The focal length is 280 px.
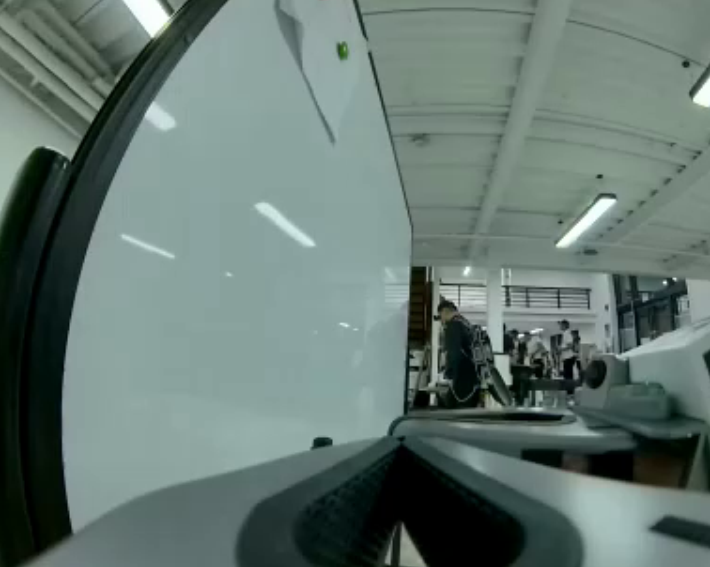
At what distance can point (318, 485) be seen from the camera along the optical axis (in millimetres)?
68

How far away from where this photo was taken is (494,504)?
5.3 centimetres

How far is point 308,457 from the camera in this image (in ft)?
0.288

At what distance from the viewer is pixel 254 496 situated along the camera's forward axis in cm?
6.3

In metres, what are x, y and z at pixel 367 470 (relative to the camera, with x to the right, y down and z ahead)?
(0.002, 0.061, 0.082)

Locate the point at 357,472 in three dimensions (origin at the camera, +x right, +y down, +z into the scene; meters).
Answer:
(-0.001, 0.059, 0.078)

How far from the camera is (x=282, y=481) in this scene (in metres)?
0.070

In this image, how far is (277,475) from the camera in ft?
0.242

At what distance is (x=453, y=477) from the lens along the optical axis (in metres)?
0.069

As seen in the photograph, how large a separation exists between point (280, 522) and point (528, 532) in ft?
0.185

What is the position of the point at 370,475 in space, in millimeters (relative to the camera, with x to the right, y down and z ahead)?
(4, 65, 83)

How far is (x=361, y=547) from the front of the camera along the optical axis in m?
0.074

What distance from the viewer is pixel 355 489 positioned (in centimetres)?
7.5
